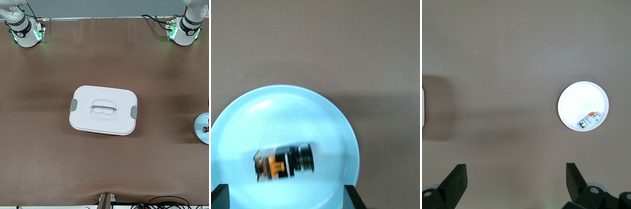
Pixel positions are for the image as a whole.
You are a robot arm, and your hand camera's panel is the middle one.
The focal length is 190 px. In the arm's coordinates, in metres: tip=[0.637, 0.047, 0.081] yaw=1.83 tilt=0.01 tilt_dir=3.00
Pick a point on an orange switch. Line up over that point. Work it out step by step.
Orange switch: at (284, 162)
Where the gripper would land: (289, 173)
Offset right in the image ≈ -0.005 m
Offset up in the image ≈ 0.013 m
Image right, in the arm's axes = (cos(yaw), sin(yaw)) = (cos(1.83), sin(1.83)) = (-0.256, 0.967)
Image up, in the arm's axes = (-sin(yaw), cos(yaw)) = (-0.967, -0.256)
Move = offset right * image right + offset up * image up = -0.005 * (-0.256, 0.967) + 0.013 * (-0.967, -0.256) = (-0.011, -0.008) m
Target = tip + move = (0.637, 0.047) + (-0.011, -0.008) = (0.626, 0.039) m
Distance to move = sqrt((-0.011)^2 + (-0.008)^2) = 0.014 m
Already lined up (within 0.02 m)? 0.014 < 0.02, so yes
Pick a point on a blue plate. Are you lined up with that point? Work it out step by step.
Blue plate: at (282, 112)
Where the gripper would land: (289, 173)
Offset right in the image ≈ -0.008 m
Offset up in the image ≈ 0.068 m
Image right, in the arm's axes = (cos(yaw), sin(yaw)) = (cos(1.83), sin(1.83)) = (-0.256, 0.967)
Image up, in the arm's axes = (-sin(yaw), cos(yaw)) = (-0.967, -0.256)
Move = offset right * image right + offset up * image up = -0.008 * (-0.256, 0.967) + 0.068 * (-0.967, -0.256) = (-0.064, -0.025) m
Target = tip + move = (0.637, 0.047) + (-0.064, -0.025) = (0.573, 0.022) m
Distance to move = sqrt((-0.064)^2 + (-0.025)^2) = 0.069 m
Lined up (within 0.02 m)? 0.069 >= 0.02, so no
